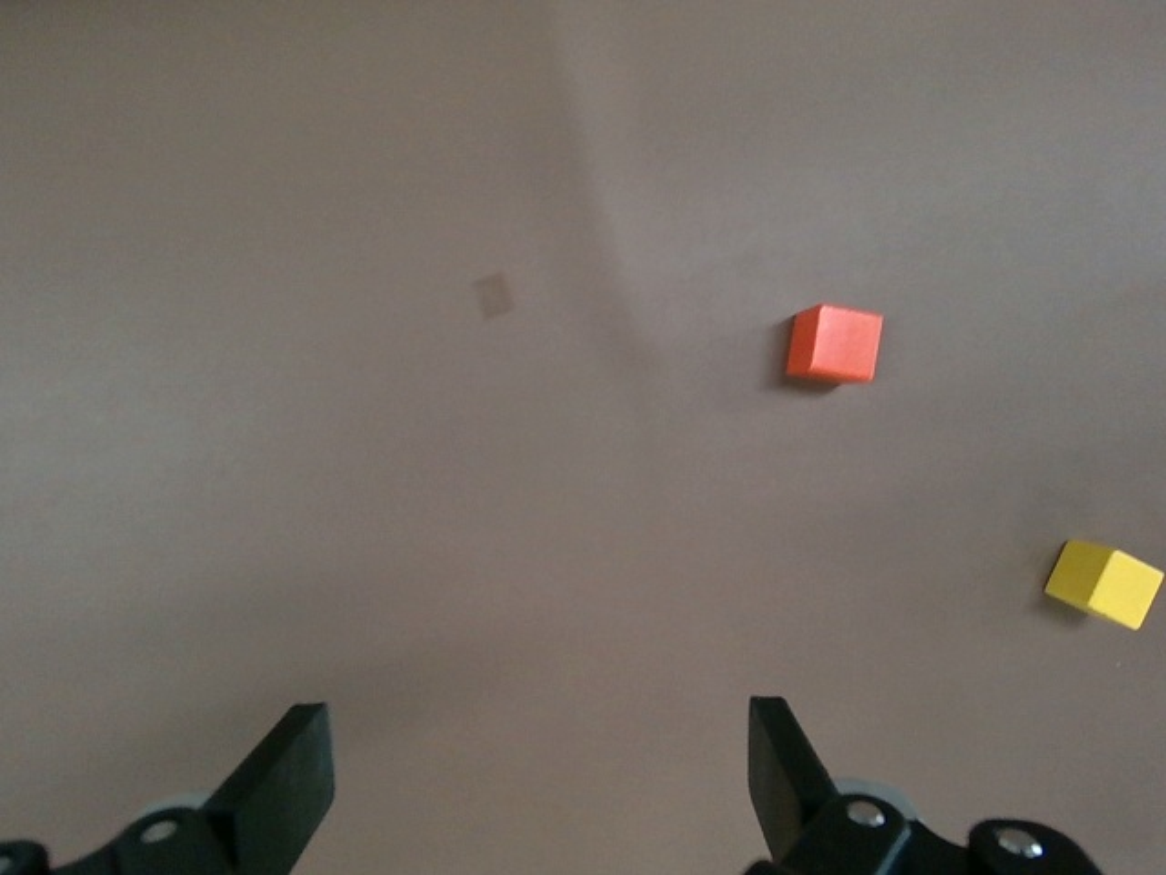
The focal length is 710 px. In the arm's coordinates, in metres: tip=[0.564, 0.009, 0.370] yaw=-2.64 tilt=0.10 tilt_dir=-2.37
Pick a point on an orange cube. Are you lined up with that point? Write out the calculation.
Orange cube: at (837, 345)
Spot straight below the gripper: (529, 498)
Offset right in the picture ≈ 0.225 m
Offset up in the picture ≈ 0.109 m
Picture right, in the arm's axes = (cos(yaw), sin(yaw)) = (cos(-2.64), sin(-2.64)) = (-0.877, -0.481)
Picture up, in the arm's axes = (-sin(yaw), cos(yaw)) = (0.481, -0.877)
Move = offset right × picture right + offset up × picture up = 0.225 × (-0.877, -0.481) + 0.109 × (0.481, -0.877) = (-0.145, -0.204) m
Target = tip + move = (0.564, 0.009) + (-0.145, -0.204) = (0.419, -0.195) m
Length of the move = √((-0.145)² + (-0.204)²) = 0.250 m
Lined up (within 0.02 m)? 0.250 ≥ 0.02, so no
